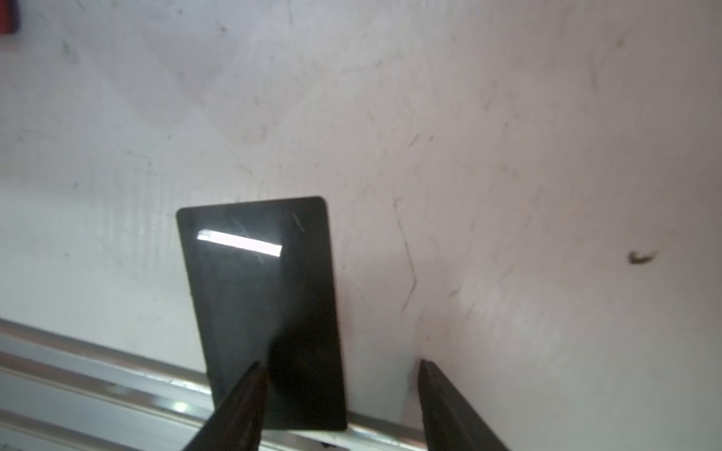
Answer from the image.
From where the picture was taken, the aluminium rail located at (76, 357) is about 4.0 inches away.
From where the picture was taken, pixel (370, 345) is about 3.8 inches away.
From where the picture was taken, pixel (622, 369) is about 3.8 inches away.
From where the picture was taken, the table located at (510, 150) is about 3.2 inches away.
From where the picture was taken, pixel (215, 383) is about 4.0 inches away.
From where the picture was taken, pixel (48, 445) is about 4.4 inches away.
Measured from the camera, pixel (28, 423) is 4.4 inches away.
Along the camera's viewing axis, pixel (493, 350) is 3.8 inches out.
